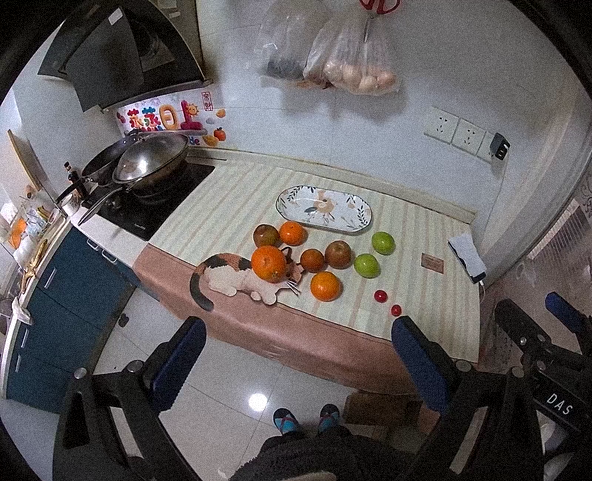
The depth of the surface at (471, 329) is 17.0 inches.
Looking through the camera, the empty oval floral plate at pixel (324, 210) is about 26.0 inches away.
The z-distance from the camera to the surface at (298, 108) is 23.7 inches.
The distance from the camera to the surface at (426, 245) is 23.3 inches.
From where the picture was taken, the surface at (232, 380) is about 41.0 inches away.
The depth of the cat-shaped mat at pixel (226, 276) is 21.3 inches.
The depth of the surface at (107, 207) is 28.4 inches.
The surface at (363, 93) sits 17.2 inches from the camera.
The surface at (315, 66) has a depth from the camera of 15.3 inches.
